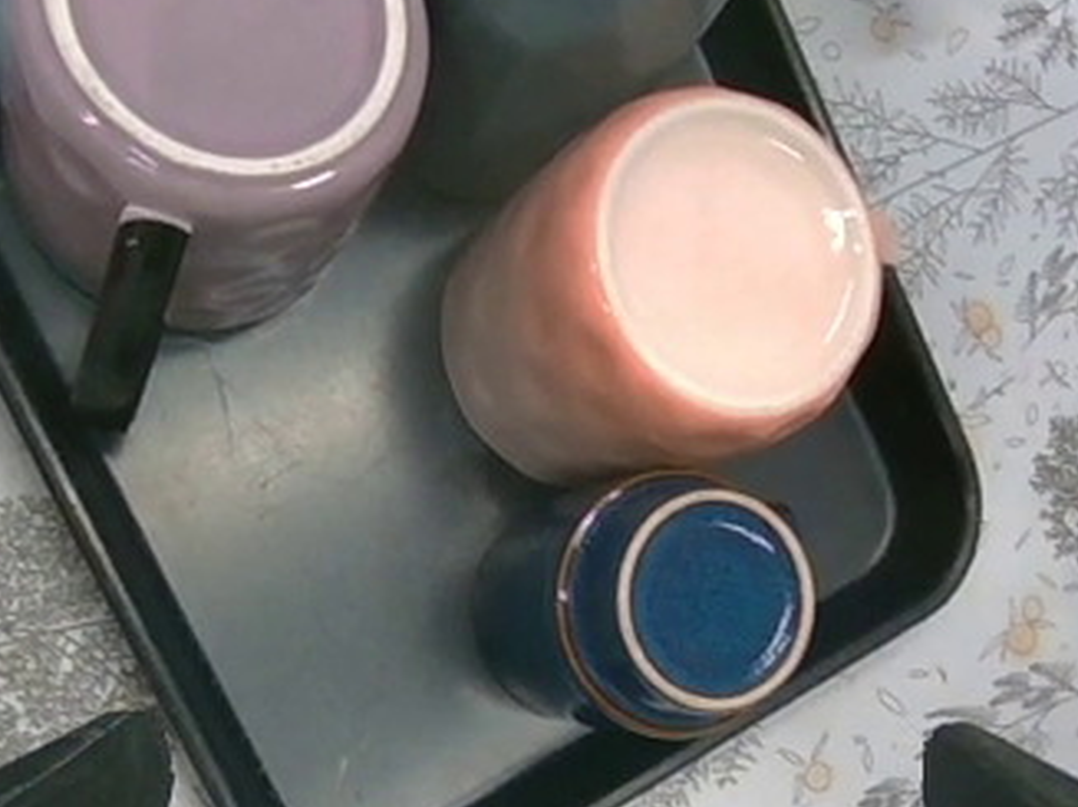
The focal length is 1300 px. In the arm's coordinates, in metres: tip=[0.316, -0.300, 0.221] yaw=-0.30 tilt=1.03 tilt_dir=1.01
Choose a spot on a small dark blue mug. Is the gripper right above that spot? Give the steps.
Small dark blue mug: pixel (641, 611)
Spot straight below the gripper: (245, 732)
Error right in the picture ≈ 0.071 m
Error up in the picture ≈ 0.028 m
Picture right, in the arm's axes = (cos(yaw), sin(yaw)) = (cos(-0.30), sin(-0.30)) = (0.955, -0.296)
Picture up, in the arm's axes = (-sin(yaw), cos(yaw)) = (0.296, 0.955)
Move = error right × picture right + error up × picture up = 0.071 × (0.955, -0.296) + 0.028 × (0.296, 0.955) = (0.076, 0.006) m
Goal = tip + move = (0.316, -0.300) + (0.076, 0.006) = (0.392, -0.294) m
Distance to move = √(0.076² + 0.006²) = 0.076 m
Lined up (within 0.02 m)? 0.076 ≥ 0.02, so no
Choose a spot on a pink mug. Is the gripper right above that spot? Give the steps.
Pink mug: pixel (670, 298)
Spot straight below the gripper: (245, 732)
Error right in the picture ≈ 0.071 m
Error up in the picture ≈ 0.094 m
Picture right, in the arm's axes = (cos(yaw), sin(yaw)) = (cos(-0.30), sin(-0.30)) = (0.955, -0.296)
Picture up, in the arm's axes = (-sin(yaw), cos(yaw)) = (0.296, 0.955)
Move = error right × picture right + error up × picture up = 0.071 × (0.955, -0.296) + 0.094 × (0.296, 0.955) = (0.096, 0.069) m
Goal = tip + move = (0.316, -0.300) + (0.096, 0.069) = (0.412, -0.231) m
Distance to move = √(0.096² + 0.069²) = 0.118 m
Lined up (within 0.02 m)? 0.118 ≥ 0.02, so no
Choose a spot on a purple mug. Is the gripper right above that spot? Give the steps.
Purple mug: pixel (209, 1)
Spot straight below the gripper: (245, 732)
Error right in the picture ≈ -0.028 m
Error up in the picture ≈ 0.143 m
Picture right, in the arm's axes = (cos(yaw), sin(yaw)) = (cos(-0.30), sin(-0.30)) = (0.955, -0.296)
Picture up, in the arm's axes = (-sin(yaw), cos(yaw)) = (0.296, 0.955)
Move = error right × picture right + error up × picture up = -0.028 × (0.955, -0.296) + 0.143 × (0.296, 0.955) = (0.016, 0.145) m
Goal = tip + move = (0.316, -0.300) + (0.016, 0.145) = (0.332, -0.155) m
Distance to move = √(0.016² + 0.145²) = 0.146 m
Lined up (within 0.02 m)? 0.146 ≥ 0.02, so no
